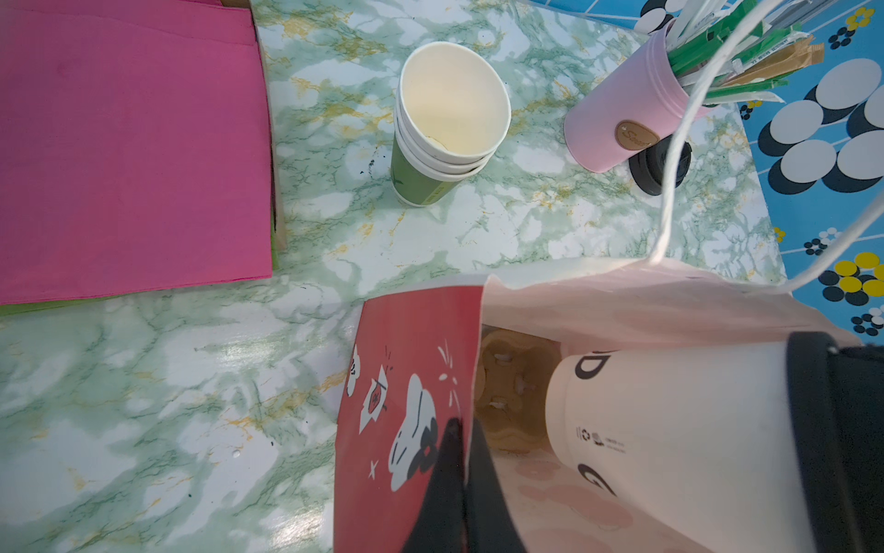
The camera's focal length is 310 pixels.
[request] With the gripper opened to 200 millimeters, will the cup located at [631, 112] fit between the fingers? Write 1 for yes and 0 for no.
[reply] 1
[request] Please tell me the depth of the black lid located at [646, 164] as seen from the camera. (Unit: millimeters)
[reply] Approx. 480 millimeters.
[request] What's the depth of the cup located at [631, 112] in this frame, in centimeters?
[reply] Approx. 37.0 centimeters.
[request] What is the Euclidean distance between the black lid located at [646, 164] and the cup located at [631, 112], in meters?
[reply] Approx. 0.143 meters.
